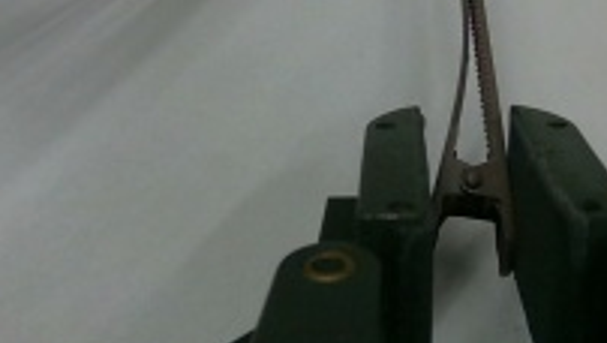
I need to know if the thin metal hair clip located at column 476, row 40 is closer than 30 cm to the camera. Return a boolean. True
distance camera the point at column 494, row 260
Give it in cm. 10.3
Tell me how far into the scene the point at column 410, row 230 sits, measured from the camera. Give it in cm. 7.7
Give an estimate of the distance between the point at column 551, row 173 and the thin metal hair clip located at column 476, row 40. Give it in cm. 5.2
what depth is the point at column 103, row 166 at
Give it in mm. 139
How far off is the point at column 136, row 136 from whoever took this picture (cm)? 14.0
